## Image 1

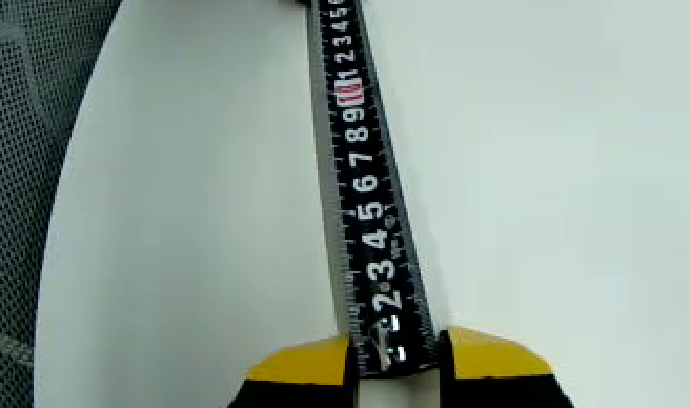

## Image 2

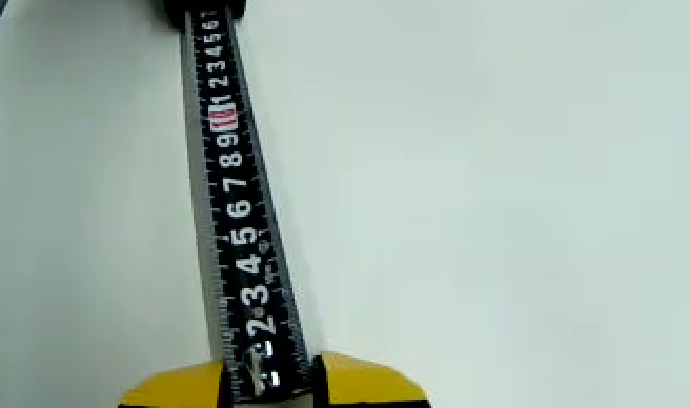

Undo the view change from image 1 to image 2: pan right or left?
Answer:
left
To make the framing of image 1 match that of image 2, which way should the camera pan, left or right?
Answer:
right
